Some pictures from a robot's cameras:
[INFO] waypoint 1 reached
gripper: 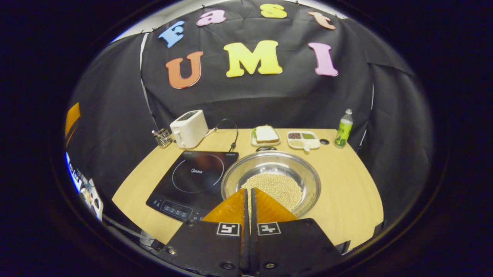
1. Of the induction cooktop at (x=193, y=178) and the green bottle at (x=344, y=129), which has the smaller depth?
The induction cooktop
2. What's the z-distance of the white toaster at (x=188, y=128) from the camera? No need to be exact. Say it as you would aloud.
Five hundred sixty-seven millimetres
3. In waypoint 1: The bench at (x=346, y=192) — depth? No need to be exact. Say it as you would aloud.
Two hundred eighty-six millimetres
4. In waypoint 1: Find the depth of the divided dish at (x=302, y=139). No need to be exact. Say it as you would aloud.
Five hundred ninety-two millimetres
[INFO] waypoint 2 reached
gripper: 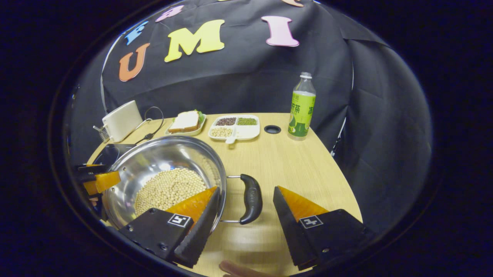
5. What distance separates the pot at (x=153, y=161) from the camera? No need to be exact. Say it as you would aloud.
Two hundred thirty-two millimetres
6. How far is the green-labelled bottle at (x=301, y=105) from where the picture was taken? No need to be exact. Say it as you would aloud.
Two hundred seventy-six millimetres
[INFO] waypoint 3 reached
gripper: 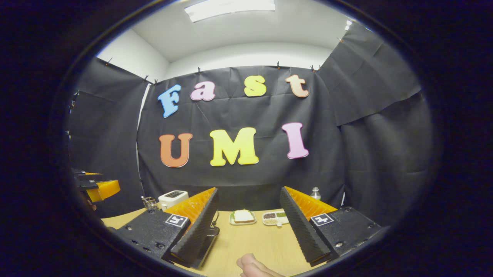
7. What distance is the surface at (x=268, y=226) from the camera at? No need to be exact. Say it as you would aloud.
Four hundred eighty-nine millimetres
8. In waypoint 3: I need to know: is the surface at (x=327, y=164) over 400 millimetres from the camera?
Yes
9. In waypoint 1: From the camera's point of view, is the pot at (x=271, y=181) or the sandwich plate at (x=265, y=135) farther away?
The sandwich plate
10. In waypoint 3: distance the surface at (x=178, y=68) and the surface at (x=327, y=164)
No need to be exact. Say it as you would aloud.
Two thousand six hundred thirty-one millimetres
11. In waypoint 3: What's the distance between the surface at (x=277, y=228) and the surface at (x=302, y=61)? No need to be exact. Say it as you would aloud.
Two thousand three hundred forty-eight millimetres
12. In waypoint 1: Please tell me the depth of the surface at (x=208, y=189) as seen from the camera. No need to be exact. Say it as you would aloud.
Three hundred thirty-six millimetres
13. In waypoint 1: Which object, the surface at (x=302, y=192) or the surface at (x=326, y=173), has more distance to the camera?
The surface at (x=326, y=173)
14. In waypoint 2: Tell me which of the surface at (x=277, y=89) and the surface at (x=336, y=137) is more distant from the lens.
The surface at (x=336, y=137)
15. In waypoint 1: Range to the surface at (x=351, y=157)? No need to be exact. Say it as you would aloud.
Four hundred seventeen millimetres
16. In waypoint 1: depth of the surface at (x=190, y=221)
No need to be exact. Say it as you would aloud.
Sixty-four millimetres
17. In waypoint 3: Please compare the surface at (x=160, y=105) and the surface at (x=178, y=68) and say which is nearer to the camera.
The surface at (x=160, y=105)
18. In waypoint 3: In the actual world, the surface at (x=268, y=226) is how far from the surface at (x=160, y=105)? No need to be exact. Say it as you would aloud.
One thousand three hundred forty-three millimetres
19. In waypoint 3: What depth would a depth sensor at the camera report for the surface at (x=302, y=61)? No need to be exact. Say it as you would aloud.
One thousand four hundred seventy-four millimetres
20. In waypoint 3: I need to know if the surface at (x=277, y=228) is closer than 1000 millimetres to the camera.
Yes
